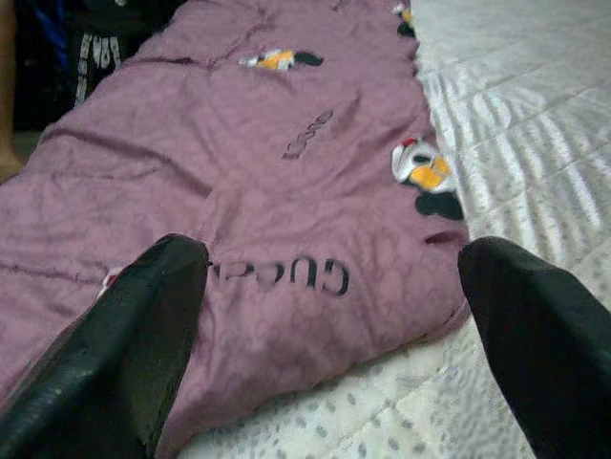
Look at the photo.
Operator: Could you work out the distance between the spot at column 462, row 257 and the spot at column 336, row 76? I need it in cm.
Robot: 52.9 centimeters.
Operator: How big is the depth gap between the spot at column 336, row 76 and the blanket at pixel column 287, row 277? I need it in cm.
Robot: 32.6 centimeters.
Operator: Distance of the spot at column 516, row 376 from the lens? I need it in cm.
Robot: 7.8 centimeters.
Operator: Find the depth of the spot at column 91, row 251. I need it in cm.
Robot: 33.1 centimeters.
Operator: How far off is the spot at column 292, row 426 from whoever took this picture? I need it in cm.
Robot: 26.5 centimeters.
